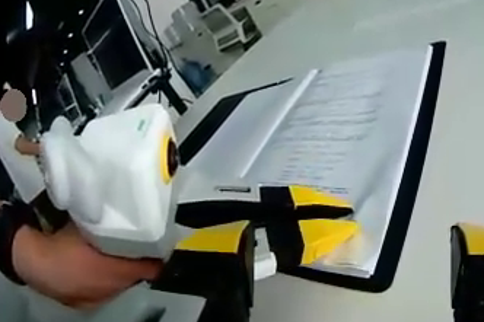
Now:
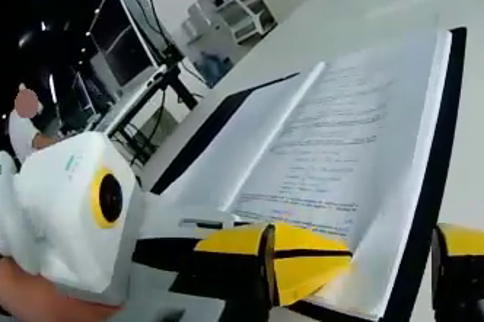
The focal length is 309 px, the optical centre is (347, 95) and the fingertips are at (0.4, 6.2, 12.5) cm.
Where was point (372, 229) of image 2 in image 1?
[363, 208]
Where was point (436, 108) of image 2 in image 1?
[416, 112]
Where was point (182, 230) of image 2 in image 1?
[222, 194]
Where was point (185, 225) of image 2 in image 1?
[222, 190]
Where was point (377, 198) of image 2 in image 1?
[366, 185]
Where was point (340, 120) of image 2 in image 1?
[332, 120]
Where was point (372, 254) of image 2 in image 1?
[363, 227]
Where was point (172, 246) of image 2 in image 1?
[214, 209]
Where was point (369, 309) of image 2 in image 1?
[361, 268]
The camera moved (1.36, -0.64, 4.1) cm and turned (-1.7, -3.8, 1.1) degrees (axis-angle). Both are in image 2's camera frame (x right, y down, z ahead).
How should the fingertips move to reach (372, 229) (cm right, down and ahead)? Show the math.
In image 1: (363, 208)
Lens distortion: too large to triangulate
Estimated depth ≈ 17.5 cm
Right of the camera ≈ 1.5 cm
Down from the camera ≈ 8.2 cm
From the fingertips = (right, down, depth) - fingertips = (1.5, 8.2, 17.5) - (0.4, 6.2, 12.5) = (1.1, 2.0, 5.0) cm
Is that point where the fingertips would close? no
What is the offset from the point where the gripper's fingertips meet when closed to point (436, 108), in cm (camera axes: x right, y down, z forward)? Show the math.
In image 1: (416, 112)
Lens distortion: small
Corrected for the turn = (416, 112) rotated by (1.7, 3.8, -1.1) degrees = (438, 101)
Disparity in y = 101 - 108 = -7 px, too small to triangulate
Estimated depth ≈ 24.4 cm
Right of the camera ≈ 7.3 cm
Down from the camera ≈ 1.0 cm
From the fingertips = (right, down, depth) - fingertips = (7.3, 1.0, 24.4) - (0.4, 6.2, 12.5) = (6.9, -5.2, 11.9) cm
Is that point where the fingertips would close? no
